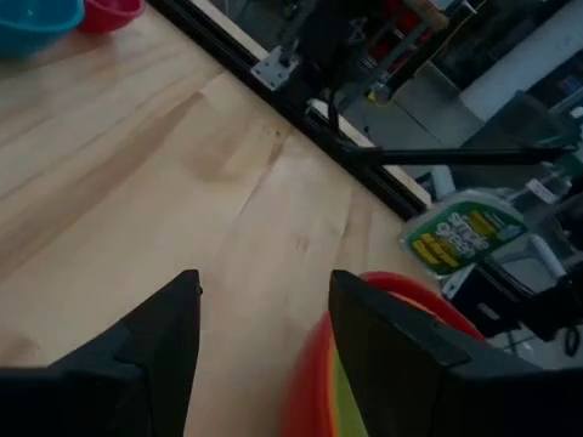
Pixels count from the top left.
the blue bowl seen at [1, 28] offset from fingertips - left 20.0cm / up 9.5cm / forward 25.3cm
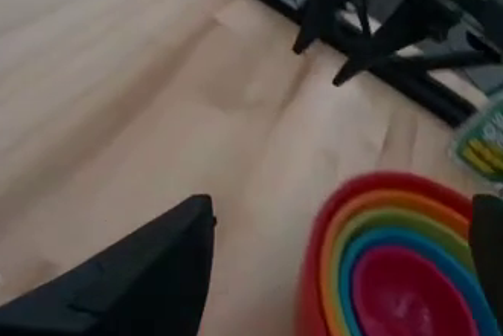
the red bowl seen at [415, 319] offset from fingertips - right 8.0cm / down 22.9cm / forward 23.5cm
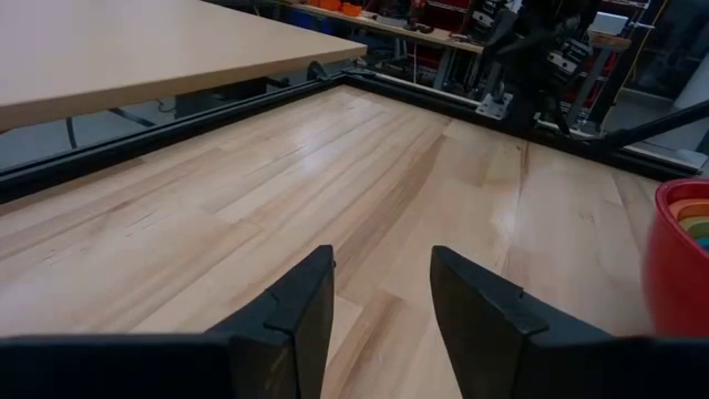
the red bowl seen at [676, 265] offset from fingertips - right 18.4cm / down 5.4cm / forward 9.4cm
